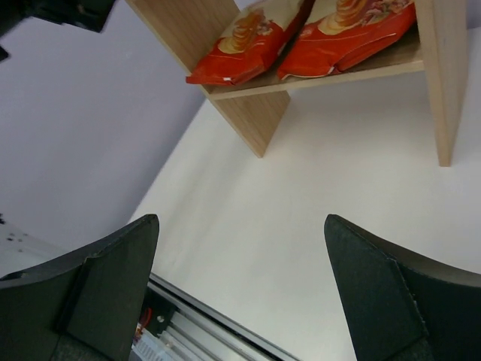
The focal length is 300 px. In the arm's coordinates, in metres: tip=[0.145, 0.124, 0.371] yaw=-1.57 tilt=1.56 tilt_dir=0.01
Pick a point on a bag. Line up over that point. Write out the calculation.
Bag: at (344, 31)
Going straight down, the gripper lands at: (388, 344)
Gap right in the picture ≈ 0.094 m (measured parallel to the ground, though from here the point appears left of the landing spot)
Gap up in the picture ≈ 0.336 m
Picture right, in the arm's axes = (cos(yaw), sin(yaw)) = (cos(-1.57), sin(-1.57)) = (0.001, -1.000)
Picture up, in the arm's axes = (-sin(yaw), cos(yaw)) = (1.000, 0.001)
Move = gap right × picture right + gap up × picture up = 0.094 × (0.001, -1.000) + 0.336 × (1.000, 0.001) = (0.336, -0.094) m
New position = tip + move = (0.145, 0.124) + (0.336, -0.094) = (0.481, 0.030) m
Distance to move = √(0.336² + (-0.094)²) = 0.349 m
Lined up already (within 0.02 m)? 0.349 ≥ 0.02, so no
